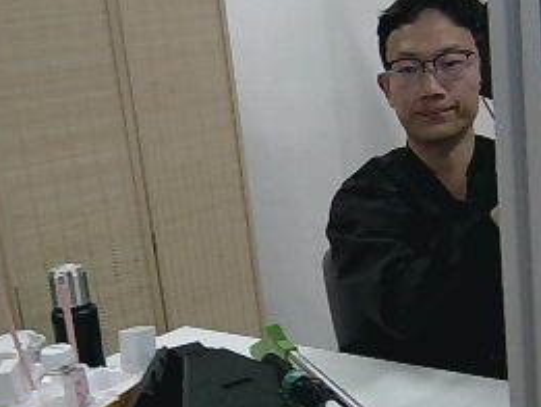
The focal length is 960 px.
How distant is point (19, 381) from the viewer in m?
1.242

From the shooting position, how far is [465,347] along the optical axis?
5.043 feet

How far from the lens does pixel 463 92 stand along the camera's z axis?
1582 mm

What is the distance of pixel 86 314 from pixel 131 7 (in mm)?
1276

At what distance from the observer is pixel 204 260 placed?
269.0 cm

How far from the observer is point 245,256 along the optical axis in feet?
9.213

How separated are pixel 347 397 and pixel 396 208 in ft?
1.635

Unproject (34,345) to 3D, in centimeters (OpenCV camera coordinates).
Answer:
(-33.7, 20.3, 135.8)

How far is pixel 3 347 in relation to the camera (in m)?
1.315

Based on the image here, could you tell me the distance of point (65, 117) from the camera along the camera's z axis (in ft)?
7.743

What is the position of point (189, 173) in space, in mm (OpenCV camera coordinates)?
(-221, -81, 2640)

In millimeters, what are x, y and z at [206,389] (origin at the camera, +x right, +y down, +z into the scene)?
(-71, 205, 1047)

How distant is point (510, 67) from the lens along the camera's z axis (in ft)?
1.682

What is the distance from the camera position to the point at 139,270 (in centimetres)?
252.5

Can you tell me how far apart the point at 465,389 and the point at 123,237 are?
1290 mm
